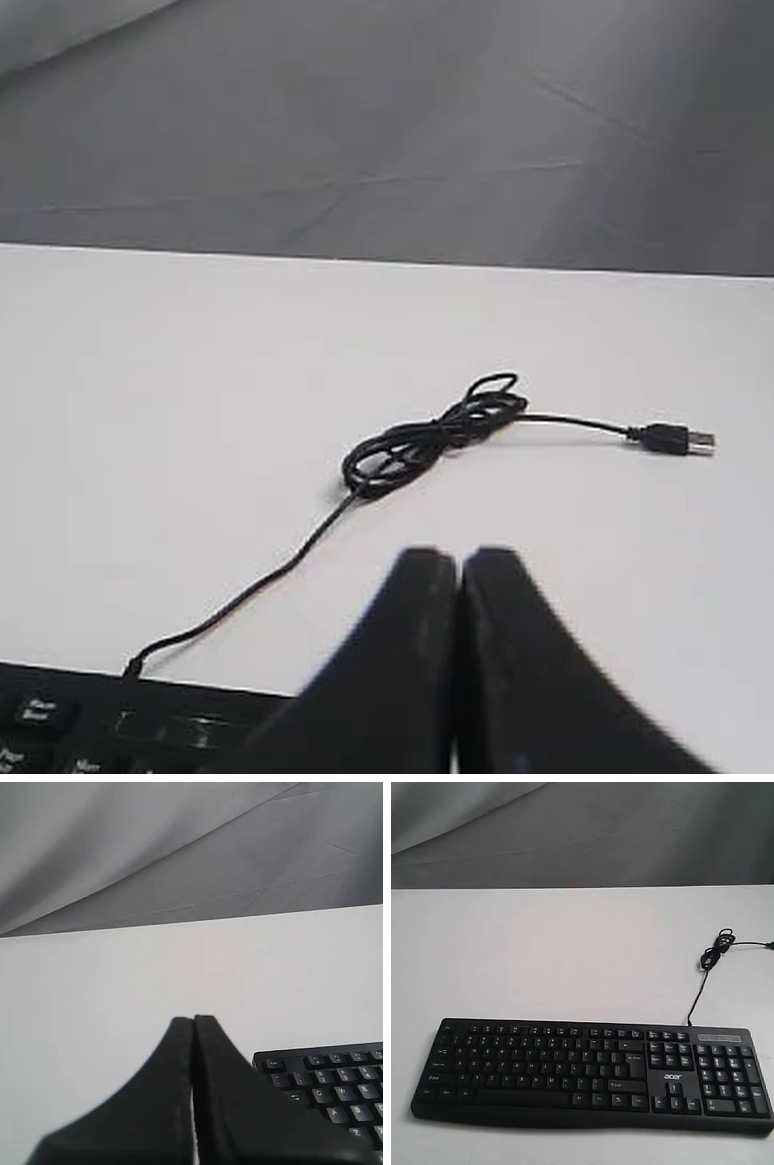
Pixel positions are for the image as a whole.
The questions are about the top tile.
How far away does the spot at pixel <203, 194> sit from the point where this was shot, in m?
1.111
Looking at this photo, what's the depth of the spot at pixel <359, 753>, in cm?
7.3
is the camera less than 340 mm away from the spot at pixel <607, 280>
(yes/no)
No
